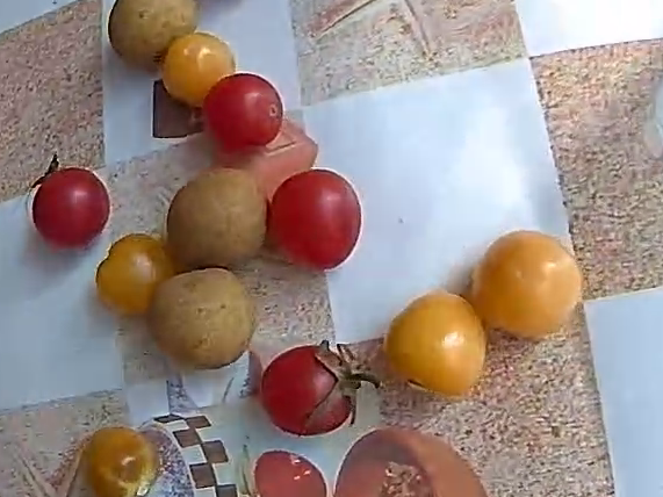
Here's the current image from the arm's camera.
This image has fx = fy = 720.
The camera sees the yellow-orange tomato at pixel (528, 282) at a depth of 0.15 m.
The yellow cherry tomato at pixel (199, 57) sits 0.17 m from the camera.
